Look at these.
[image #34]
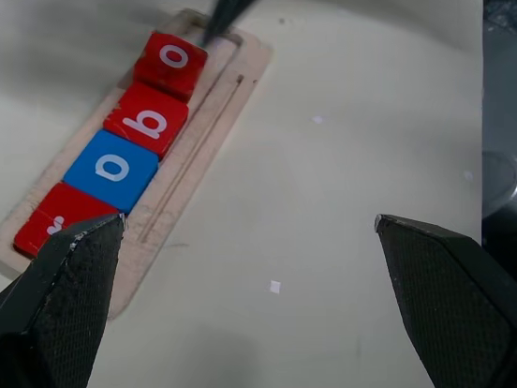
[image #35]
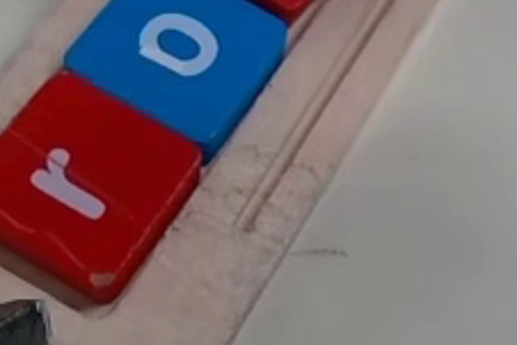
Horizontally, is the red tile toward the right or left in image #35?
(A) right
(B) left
(B) left
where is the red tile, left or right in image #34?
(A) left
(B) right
(A) left
